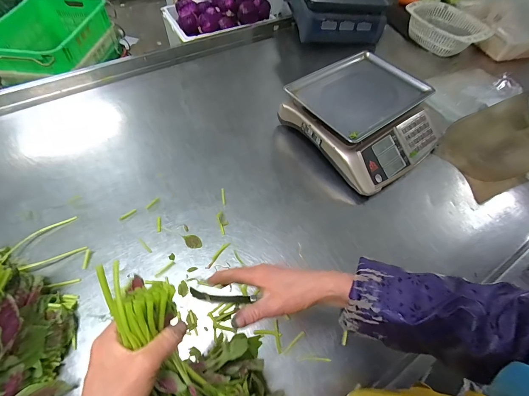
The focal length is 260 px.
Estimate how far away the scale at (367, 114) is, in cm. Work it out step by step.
Edges: (308, 74), (411, 169)
Real span ≈ 37.7 cm
Span in pixels = √((411 − 308)² + (169 − 74)²) = 140 px
Distance = focal length × real span / span in pixels = 260 × 37.7 / 140 = 70.0 cm
